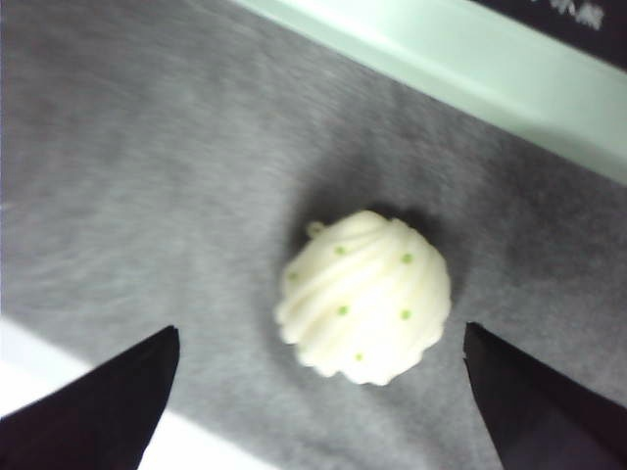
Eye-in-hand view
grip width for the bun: 2.2 inches
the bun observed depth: 5.3 inches
